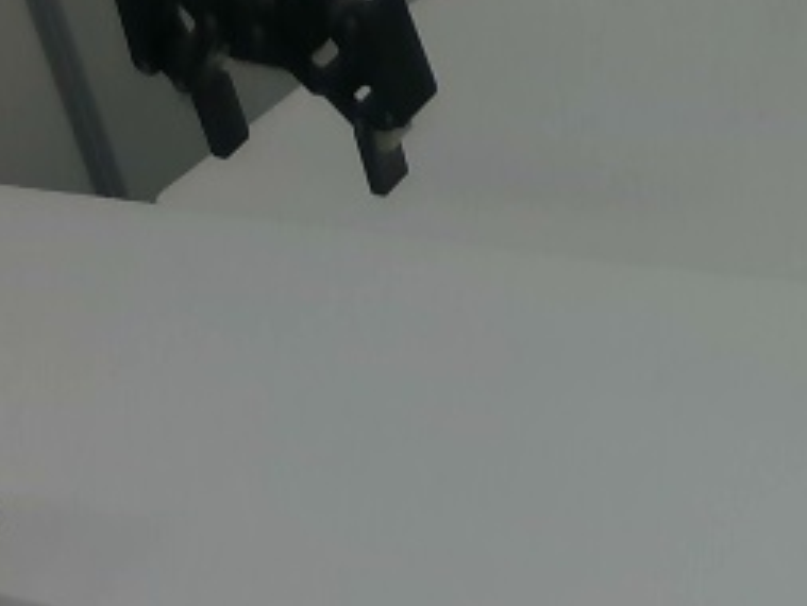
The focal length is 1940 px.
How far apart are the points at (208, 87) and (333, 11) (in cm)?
10.7
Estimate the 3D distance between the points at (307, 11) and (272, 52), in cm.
2.8
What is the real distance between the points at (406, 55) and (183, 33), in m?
0.134
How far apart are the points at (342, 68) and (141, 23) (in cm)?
10.4
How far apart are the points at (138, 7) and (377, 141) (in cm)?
12.4
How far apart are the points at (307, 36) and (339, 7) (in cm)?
2.2
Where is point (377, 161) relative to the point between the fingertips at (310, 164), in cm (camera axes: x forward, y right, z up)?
-3.9, 3.6, -0.3
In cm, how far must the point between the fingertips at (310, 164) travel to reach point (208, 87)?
5.8
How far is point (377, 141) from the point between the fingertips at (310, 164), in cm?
5.9
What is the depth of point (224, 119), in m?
0.906
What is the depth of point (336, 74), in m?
0.833
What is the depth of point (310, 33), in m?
0.821
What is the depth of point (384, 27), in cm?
80.8
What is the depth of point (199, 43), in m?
0.851
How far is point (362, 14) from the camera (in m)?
0.795
